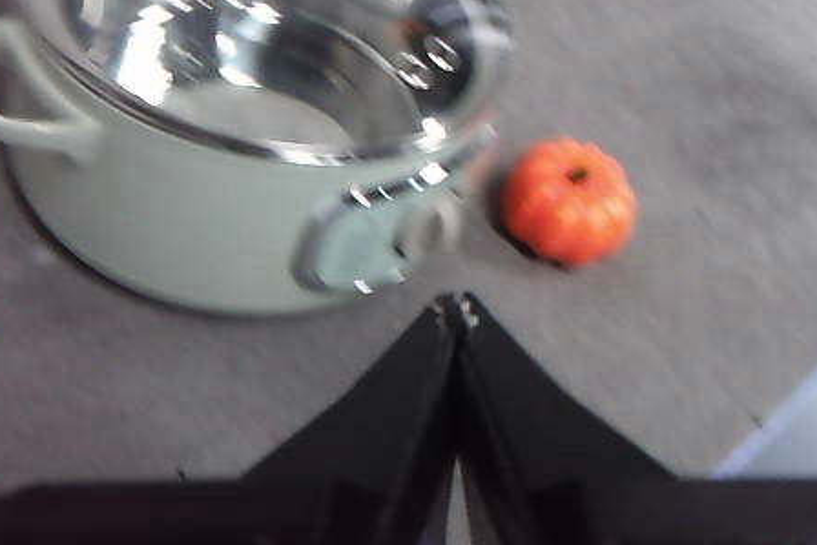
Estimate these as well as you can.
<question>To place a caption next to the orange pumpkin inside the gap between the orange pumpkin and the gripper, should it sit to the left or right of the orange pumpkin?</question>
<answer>left</answer>
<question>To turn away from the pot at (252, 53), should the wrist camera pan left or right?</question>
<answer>right</answer>
